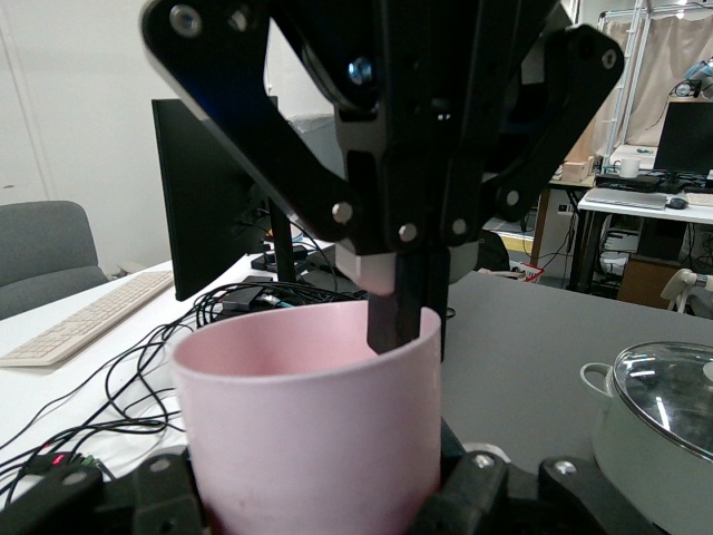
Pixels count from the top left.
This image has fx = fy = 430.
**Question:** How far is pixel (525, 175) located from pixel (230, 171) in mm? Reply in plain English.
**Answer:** I get 771mm.

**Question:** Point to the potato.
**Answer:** No potato in view, so I can't say.

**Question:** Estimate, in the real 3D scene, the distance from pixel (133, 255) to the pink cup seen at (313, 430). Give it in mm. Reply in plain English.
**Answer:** My estimate is 2611mm.

